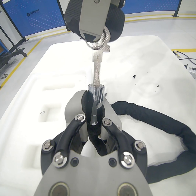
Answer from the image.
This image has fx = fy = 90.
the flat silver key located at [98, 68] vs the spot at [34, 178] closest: the flat silver key located at [98, 68]
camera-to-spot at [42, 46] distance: 213.9 centimetres
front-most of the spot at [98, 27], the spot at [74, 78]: the spot at [98, 27]
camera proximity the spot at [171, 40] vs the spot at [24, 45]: the spot at [171, 40]
